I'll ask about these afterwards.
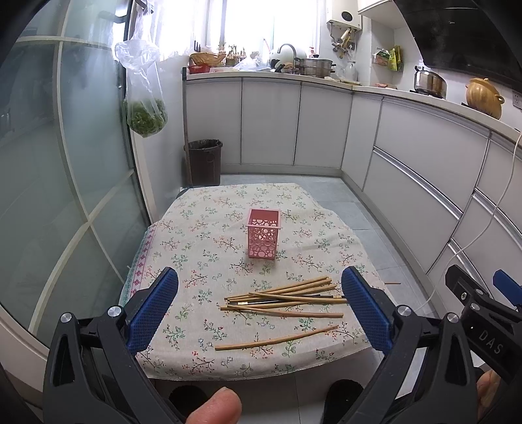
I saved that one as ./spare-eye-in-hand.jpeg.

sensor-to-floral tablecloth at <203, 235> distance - 580 millimetres
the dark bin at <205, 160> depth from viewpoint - 1239 millimetres
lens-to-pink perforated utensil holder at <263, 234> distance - 472 millimetres
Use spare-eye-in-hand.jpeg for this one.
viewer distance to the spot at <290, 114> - 1335 millimetres
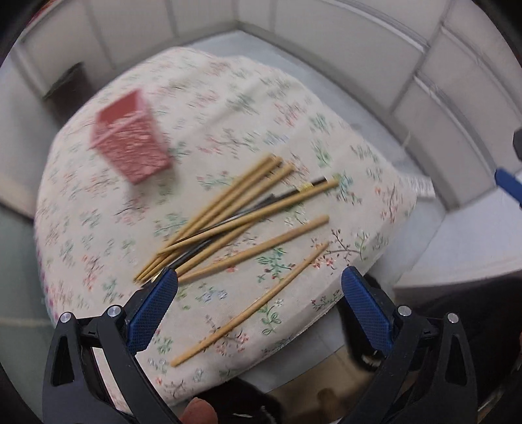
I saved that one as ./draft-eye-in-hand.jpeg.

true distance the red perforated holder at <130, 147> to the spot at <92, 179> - 156 millimetres
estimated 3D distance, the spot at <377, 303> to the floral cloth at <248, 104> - 328 millimetres
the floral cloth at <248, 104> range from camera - 303 millimetres
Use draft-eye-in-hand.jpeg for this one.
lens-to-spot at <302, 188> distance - 250 millimetres
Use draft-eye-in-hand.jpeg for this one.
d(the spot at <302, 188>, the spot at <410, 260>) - 509 millimetres
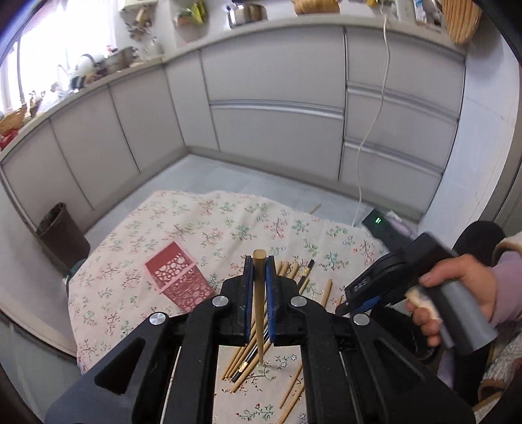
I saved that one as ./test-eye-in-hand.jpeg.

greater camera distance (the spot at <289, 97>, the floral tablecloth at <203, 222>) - the spot at <289, 97>
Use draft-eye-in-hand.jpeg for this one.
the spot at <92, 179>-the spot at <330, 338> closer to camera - the spot at <92, 179>
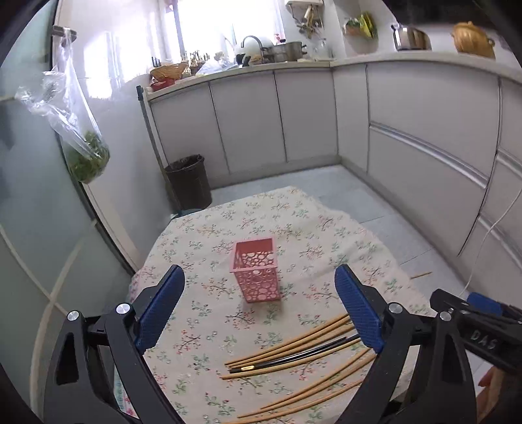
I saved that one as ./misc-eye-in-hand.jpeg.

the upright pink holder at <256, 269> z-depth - 319 millimetres
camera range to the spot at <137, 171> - 841 millimetres
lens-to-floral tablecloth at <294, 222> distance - 552 millimetres
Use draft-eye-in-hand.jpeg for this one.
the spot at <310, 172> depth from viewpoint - 264 millimetres
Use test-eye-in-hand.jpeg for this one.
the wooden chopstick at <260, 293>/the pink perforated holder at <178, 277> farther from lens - the pink perforated holder
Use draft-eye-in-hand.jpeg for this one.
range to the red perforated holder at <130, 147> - 197 millimetres
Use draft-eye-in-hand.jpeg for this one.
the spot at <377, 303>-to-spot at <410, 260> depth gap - 412 millimetres
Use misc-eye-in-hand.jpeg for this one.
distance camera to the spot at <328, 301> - 350 millimetres
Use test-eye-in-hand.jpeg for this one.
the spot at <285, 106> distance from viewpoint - 780 millimetres
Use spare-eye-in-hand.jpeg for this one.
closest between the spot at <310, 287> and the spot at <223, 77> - the spot at <310, 287>
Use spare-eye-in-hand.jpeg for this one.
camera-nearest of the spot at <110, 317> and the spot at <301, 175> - the spot at <110, 317>
